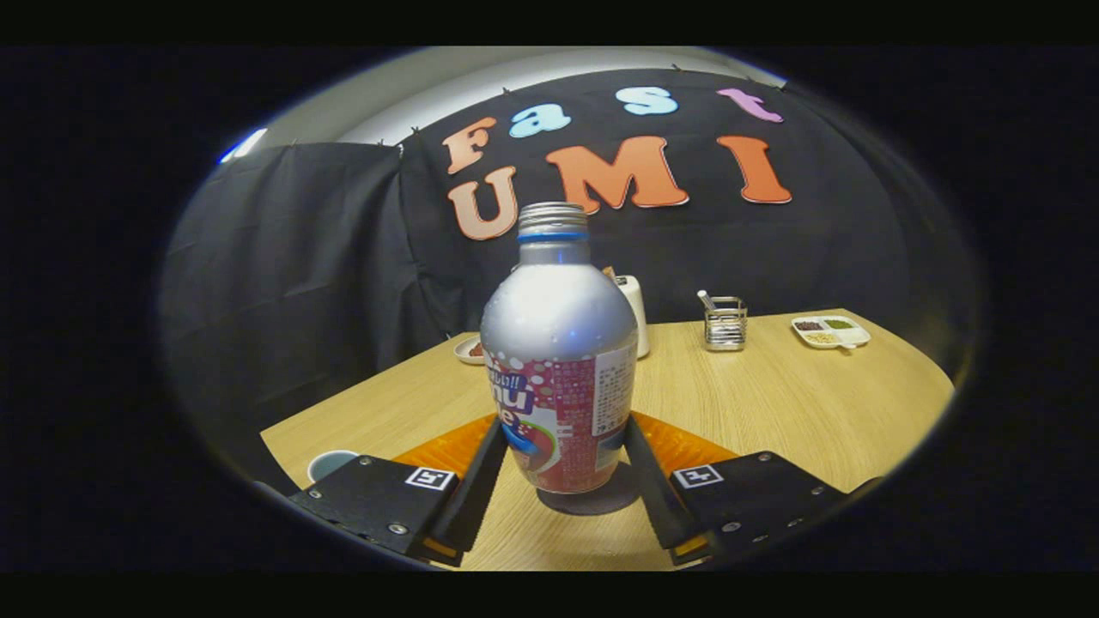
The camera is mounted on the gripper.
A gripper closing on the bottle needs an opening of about 6.4 centimeters.
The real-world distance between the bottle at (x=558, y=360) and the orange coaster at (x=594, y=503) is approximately 20.2 centimeters.
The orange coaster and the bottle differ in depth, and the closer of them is the bottle.
